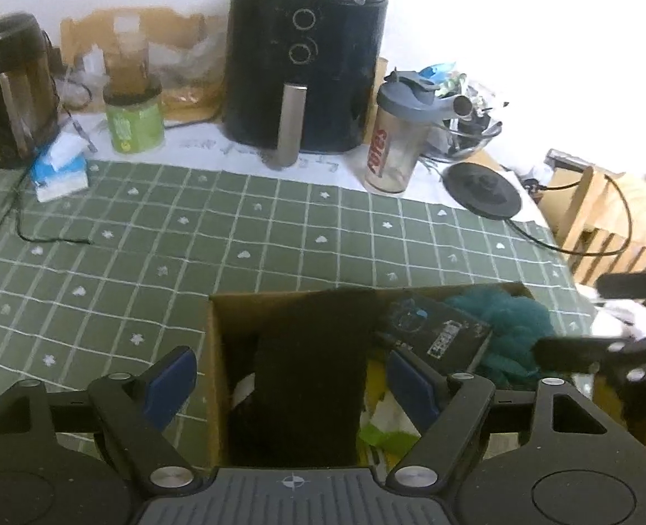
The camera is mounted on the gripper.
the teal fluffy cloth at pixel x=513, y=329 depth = 9.8 inches
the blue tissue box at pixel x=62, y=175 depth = 19.9 inches
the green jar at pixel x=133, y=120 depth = 21.8 inches
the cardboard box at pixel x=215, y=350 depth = 9.8 inches
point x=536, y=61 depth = 31.8 inches
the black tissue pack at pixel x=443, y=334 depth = 9.8 inches
